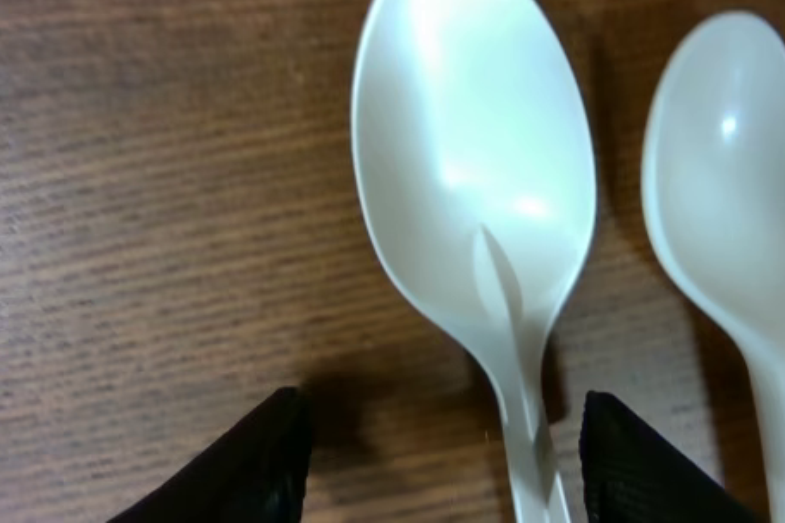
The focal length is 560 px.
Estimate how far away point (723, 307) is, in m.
0.096
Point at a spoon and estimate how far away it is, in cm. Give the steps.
Position in the image: (474, 160)
Opposite edges: (376, 248), (594, 212)
Size in pixels = √((594 - 376)² + (248 - 212)²) = 221 px
Real size ≈ 3.5 cm
Distance = focal length · real size / size in pixels = 560 · 3.5 / 221 = 8.9 cm
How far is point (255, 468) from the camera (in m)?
0.070
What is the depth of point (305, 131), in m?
0.095
